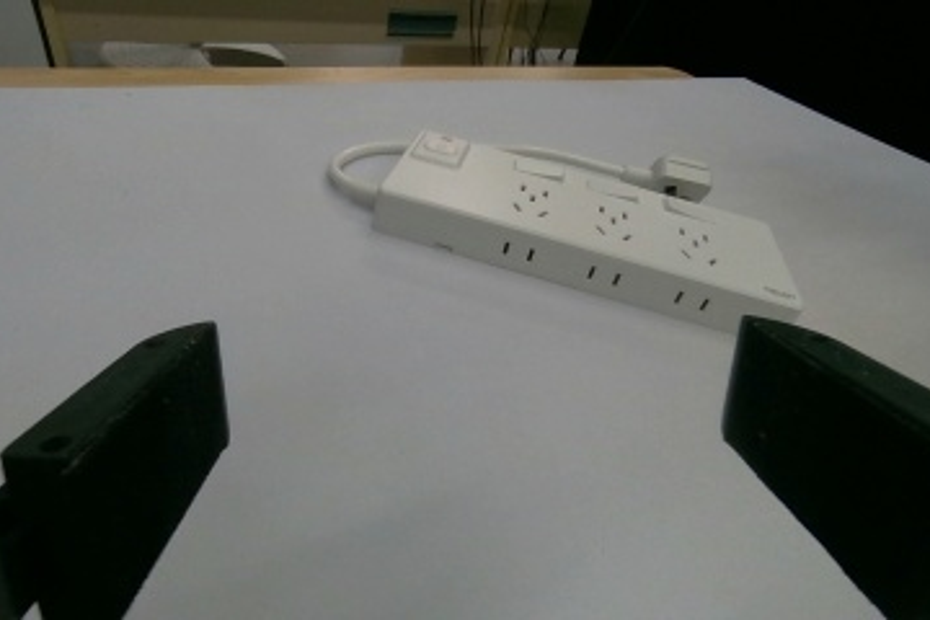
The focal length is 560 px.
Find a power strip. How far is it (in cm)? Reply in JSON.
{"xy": [546, 218], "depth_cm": 28.6}
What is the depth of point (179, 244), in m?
0.264
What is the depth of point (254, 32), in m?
1.436
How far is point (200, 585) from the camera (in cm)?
15.3
